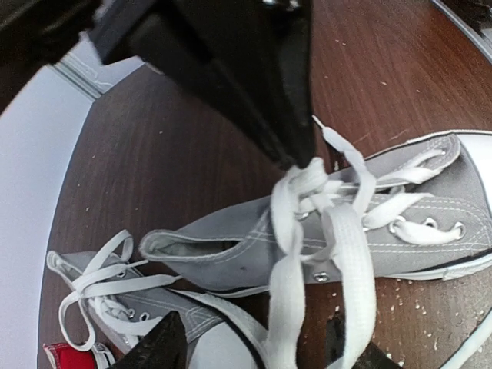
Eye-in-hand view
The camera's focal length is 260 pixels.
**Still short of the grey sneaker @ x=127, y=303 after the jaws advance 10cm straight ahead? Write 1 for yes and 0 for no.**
0

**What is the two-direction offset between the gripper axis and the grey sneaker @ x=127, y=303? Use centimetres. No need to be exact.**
left: 10; down: 7

